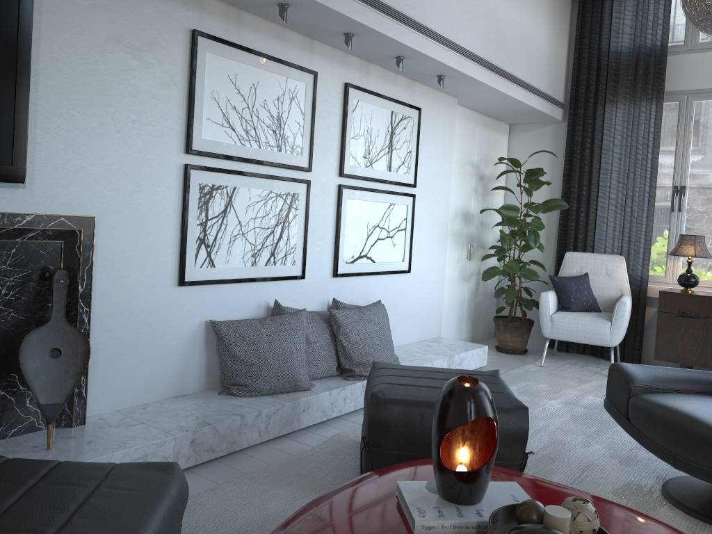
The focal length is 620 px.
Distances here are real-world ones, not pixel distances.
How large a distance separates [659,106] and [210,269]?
11.9 ft

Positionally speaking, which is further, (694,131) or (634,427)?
(694,131)

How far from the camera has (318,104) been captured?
3.27 meters

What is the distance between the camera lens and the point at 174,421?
2356mm

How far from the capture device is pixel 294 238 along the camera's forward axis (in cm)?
318

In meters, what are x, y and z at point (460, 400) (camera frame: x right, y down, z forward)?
(0.23, 0.35, 1.38)

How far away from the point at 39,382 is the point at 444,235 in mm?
2992

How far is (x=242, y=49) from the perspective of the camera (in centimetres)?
280

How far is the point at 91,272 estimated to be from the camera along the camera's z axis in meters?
2.24

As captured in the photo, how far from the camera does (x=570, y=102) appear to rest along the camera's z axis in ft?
16.4

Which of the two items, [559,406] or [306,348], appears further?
[559,406]

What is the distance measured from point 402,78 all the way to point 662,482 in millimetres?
2616

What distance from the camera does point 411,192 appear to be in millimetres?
4064

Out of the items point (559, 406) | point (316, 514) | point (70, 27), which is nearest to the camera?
point (316, 514)

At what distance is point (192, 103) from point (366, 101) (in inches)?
48.9

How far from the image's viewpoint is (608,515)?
4.82ft

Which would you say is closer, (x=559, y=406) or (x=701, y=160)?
(x=559, y=406)

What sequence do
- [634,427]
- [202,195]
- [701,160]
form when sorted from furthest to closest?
[701,160] > [202,195] > [634,427]

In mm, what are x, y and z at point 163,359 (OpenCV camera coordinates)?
(-814, 498, 2608)

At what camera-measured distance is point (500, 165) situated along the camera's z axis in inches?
211

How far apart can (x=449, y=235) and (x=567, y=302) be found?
99cm

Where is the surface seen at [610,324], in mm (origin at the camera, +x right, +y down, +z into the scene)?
(1728, 558, 4189)

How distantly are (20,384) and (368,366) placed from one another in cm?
162
